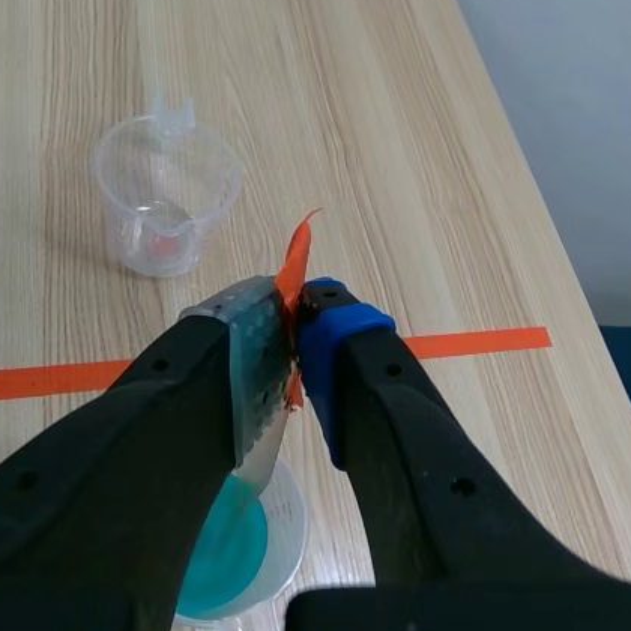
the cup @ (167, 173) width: 9.1 cm.
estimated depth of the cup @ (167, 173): 48.4 cm.
